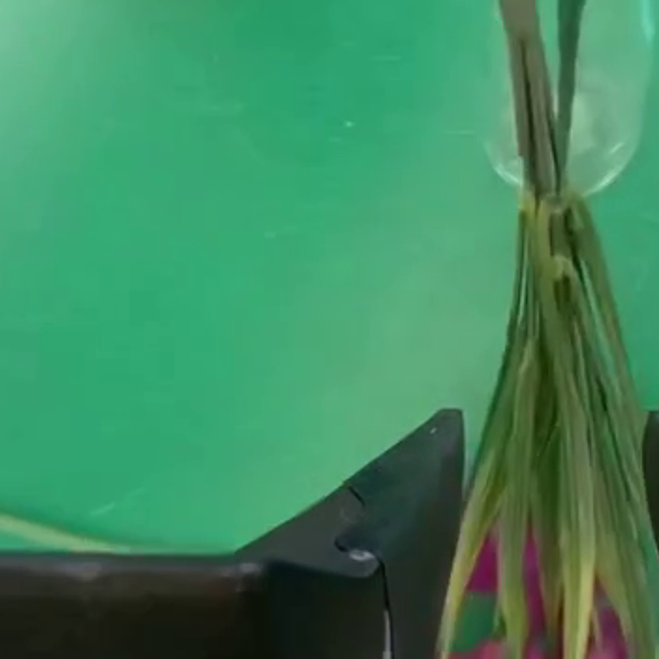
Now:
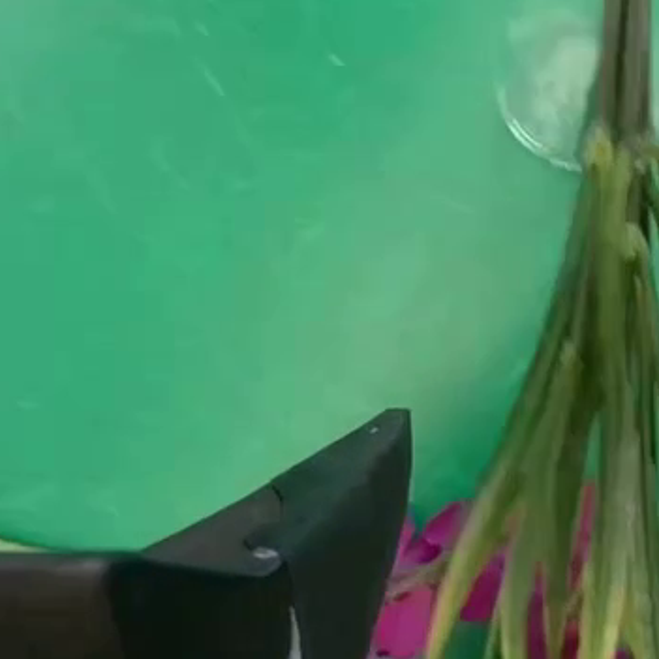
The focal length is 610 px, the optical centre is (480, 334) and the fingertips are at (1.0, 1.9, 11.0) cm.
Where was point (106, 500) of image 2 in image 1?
[184, 502]
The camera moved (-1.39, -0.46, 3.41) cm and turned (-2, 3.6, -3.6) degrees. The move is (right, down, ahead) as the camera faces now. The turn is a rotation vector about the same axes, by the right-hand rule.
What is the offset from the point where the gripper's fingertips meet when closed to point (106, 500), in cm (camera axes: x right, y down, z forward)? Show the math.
In image 1: (184, 502)
Lens distortion: small
With the camera's turn undone = (184, 502) rotated by (2, -3.6, 3.6) degrees = (128, 464)
Parallax in y = 464 − 500 = -36 px
Pixels from centre = 464 − 334 = 130 px
Depth = (focal length × move down − pixels from centre × move ahead) ÷ parallax = (610 × (-0.46) − 130 × 3.41) ÷ (-36) = (-280.6 − 443.3) ÷ (-36) = -723.9 ÷ (-36) = 20.1 cm
Right of the camera ≈ -12.5 cm
Down from the camera ≈ 5.5 cm
Offset = (right, down, depth) − fingertips = (-12.5, 5.5, 20.1) − (1.0, 1.9, 11.0) = (-13.5, 3.6, 9.1) cm
Between the fingers? no
